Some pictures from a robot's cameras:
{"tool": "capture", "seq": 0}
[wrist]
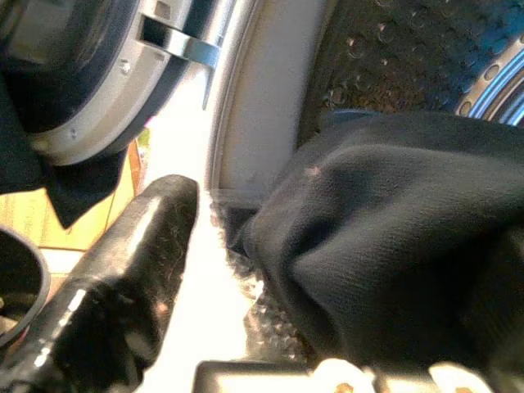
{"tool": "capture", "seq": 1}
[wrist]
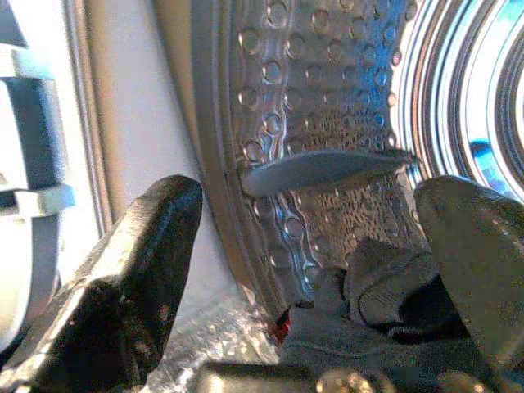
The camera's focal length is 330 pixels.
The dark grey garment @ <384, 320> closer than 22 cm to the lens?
yes
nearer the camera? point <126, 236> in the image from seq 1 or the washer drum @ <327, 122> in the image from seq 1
point <126, 236> in the image from seq 1
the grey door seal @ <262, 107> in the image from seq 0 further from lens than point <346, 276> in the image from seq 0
yes
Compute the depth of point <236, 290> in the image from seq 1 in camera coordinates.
about 26.6 cm
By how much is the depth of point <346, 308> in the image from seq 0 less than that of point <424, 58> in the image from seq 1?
41.3 cm
